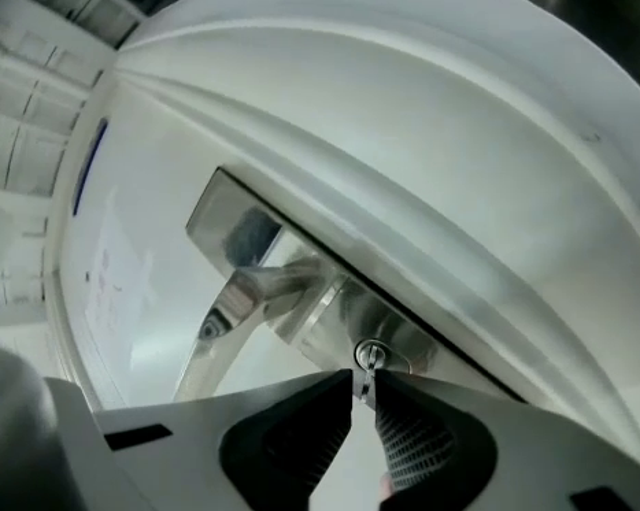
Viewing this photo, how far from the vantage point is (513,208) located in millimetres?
64

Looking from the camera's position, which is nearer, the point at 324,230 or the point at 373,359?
the point at 373,359

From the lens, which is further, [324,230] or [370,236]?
[324,230]

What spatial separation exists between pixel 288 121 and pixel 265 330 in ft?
0.466

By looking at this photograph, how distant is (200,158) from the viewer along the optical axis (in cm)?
19.0

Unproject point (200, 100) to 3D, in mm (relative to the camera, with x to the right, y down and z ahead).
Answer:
(-108, -133, 151)

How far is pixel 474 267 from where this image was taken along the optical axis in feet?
0.250

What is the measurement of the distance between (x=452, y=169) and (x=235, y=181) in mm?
157

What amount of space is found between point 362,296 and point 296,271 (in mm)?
42

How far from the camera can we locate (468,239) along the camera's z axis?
76mm

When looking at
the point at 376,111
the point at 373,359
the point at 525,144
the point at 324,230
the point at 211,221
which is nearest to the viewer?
the point at 525,144

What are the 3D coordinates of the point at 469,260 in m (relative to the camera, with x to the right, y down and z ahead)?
(0.066, 0.002, 0.077)

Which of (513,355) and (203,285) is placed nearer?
(513,355)

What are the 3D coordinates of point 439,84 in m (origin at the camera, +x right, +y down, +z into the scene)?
(0.050, -0.080, 0.070)

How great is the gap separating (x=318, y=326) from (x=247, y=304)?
0.057 meters

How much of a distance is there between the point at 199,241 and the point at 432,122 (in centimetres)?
19.4

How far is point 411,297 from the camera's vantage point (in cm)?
11.0

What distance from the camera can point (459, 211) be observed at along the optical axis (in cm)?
7.6

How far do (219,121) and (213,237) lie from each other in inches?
3.61

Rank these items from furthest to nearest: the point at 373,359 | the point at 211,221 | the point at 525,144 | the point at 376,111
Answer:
the point at 211,221, the point at 373,359, the point at 376,111, the point at 525,144

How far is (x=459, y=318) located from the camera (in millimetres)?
97

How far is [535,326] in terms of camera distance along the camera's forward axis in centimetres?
6.2

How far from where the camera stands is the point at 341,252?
0.426 feet
